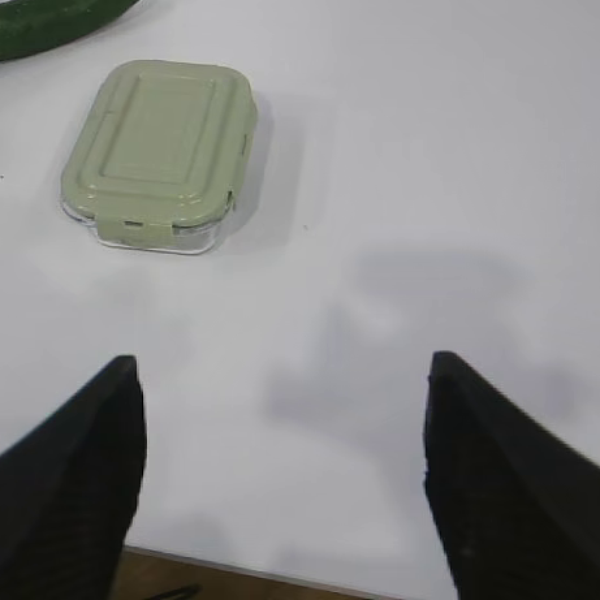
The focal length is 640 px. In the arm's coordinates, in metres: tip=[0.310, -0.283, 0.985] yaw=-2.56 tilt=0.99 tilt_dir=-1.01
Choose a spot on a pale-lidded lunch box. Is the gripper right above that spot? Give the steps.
Pale-lidded lunch box: pixel (152, 176)
Where the gripper would land: (263, 568)
Error right in the image ≈ -0.067 m
Error up in the image ≈ 0.206 m
Image right, in the arm's axes = (cos(yaw), sin(yaw)) = (cos(-2.56), sin(-2.56)) = (-0.836, -0.549)
Image up, in the arm's axes = (-sin(yaw), cos(yaw)) = (0.549, -0.836)
Move = error right × image right + error up × image up = -0.067 × (-0.836, -0.549) + 0.206 × (0.549, -0.836) = (0.169, -0.135) m
New position = tip + move = (0.310, -0.283) + (0.169, -0.135) = (0.479, -0.418) m
Length of the move = √(0.169² + (-0.135)²) = 0.216 m
Lined up (within 0.02 m)? 0.216 ≥ 0.02, so no
